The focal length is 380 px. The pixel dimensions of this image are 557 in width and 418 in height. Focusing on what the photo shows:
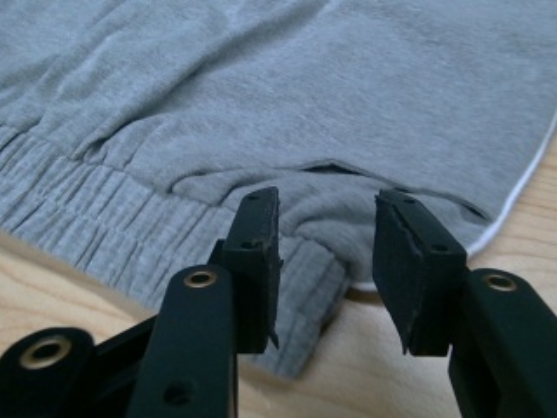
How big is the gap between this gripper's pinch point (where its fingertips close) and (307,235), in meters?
0.021

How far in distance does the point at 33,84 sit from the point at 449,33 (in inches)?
8.92

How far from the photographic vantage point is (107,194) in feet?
0.539

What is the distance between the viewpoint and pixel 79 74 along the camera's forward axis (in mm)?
205

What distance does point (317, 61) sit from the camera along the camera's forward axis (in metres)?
0.188

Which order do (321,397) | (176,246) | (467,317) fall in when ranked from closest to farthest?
(467,317)
(321,397)
(176,246)

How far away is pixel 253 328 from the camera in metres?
0.078

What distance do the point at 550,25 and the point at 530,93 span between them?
0.193ft

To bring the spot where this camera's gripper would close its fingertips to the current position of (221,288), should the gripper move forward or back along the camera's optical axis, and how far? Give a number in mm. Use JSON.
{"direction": "back", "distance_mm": 42}

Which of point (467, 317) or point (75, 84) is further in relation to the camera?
point (75, 84)

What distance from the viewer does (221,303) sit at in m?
0.066

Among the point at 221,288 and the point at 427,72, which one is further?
the point at 427,72

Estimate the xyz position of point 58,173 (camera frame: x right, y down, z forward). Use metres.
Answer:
(-0.099, -0.016, 0.174)

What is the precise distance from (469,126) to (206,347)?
15.6cm

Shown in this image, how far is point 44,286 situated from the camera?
0.150m

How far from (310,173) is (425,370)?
3.26 inches

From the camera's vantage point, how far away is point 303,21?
20.6 cm

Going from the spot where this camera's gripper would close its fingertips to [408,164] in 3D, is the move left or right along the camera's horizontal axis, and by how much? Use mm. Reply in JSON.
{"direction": "right", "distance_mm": 38}

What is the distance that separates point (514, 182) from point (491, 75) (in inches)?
2.59

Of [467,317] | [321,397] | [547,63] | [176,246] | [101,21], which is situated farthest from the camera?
[101,21]

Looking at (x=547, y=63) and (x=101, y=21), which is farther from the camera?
(x=101, y=21)

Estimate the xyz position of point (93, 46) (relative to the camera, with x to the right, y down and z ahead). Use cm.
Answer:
(-10.5, -9.2, 21.8)

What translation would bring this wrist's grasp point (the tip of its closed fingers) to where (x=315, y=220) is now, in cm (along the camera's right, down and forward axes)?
(-0.1, -0.2, 2.6)

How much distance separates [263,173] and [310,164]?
20 millimetres

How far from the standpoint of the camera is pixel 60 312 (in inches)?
5.64

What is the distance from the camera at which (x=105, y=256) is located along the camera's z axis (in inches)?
5.52

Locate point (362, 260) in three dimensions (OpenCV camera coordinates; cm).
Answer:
(2.8, 1.7, 12.3)
